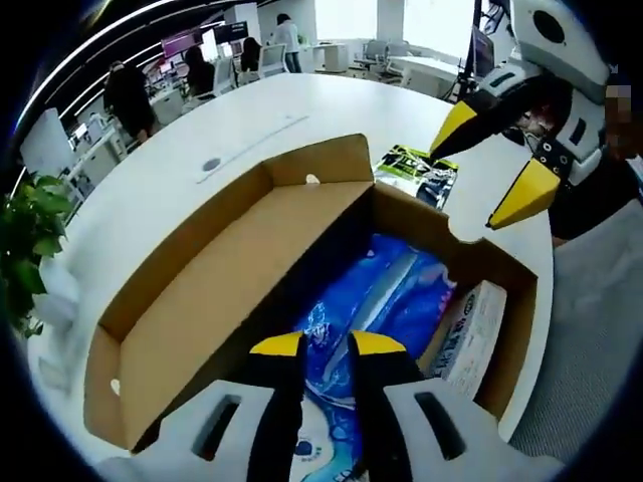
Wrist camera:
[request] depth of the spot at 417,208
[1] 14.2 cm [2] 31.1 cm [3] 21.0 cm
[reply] [1] 14.2 cm
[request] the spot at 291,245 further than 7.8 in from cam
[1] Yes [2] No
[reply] [2] No
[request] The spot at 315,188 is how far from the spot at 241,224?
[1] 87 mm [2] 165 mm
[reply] [1] 87 mm
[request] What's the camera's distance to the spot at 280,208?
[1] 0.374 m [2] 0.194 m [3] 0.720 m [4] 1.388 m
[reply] [2] 0.194 m
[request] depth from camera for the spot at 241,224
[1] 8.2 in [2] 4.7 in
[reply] [1] 8.2 in
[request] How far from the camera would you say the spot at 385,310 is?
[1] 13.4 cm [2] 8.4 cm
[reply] [1] 13.4 cm
